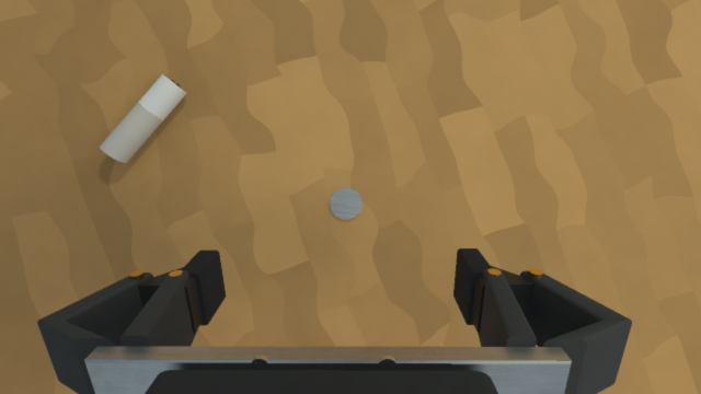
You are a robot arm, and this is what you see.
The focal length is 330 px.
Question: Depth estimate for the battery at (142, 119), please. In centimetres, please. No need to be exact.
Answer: 22 centimeters

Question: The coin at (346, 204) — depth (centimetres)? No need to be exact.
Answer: 24 centimeters

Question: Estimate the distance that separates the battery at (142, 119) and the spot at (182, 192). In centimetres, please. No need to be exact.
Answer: 5 centimeters

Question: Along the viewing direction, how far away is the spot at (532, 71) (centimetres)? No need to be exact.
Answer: 25 centimeters

